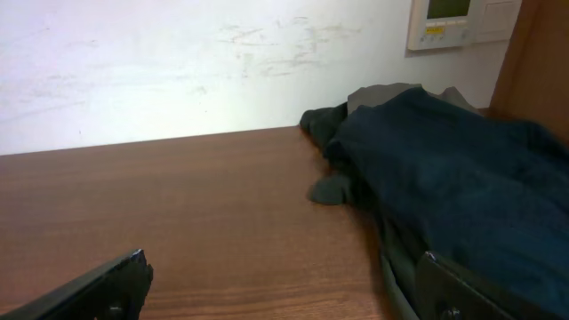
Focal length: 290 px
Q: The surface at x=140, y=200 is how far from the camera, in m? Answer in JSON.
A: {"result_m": 0.429}
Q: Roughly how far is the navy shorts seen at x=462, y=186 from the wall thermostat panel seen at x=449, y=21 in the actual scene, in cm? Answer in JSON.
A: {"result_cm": 43.0}
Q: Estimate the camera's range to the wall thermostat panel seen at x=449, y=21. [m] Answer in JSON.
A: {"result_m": 0.551}
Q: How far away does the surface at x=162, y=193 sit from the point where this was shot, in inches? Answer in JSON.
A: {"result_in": 17.4}
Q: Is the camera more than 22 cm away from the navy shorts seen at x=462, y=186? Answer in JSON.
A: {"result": true}
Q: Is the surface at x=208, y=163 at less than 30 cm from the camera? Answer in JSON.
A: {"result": false}
